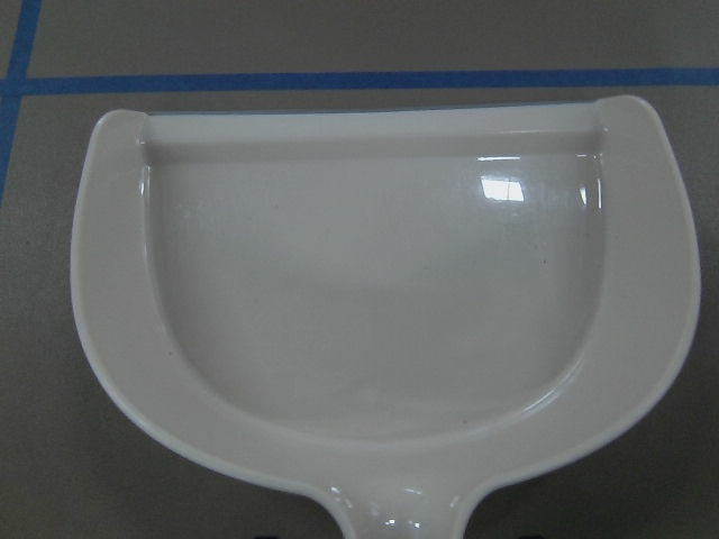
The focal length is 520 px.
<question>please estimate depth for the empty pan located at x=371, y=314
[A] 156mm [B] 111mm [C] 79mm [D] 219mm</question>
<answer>D</answer>
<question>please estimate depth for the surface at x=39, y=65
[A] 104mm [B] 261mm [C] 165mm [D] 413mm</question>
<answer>B</answer>
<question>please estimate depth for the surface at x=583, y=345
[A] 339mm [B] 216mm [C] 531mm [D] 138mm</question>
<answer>B</answer>
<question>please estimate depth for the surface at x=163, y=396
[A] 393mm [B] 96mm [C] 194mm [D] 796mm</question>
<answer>C</answer>
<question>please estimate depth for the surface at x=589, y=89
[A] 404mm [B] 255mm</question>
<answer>B</answer>
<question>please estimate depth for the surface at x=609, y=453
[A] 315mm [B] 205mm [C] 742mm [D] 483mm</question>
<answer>B</answer>
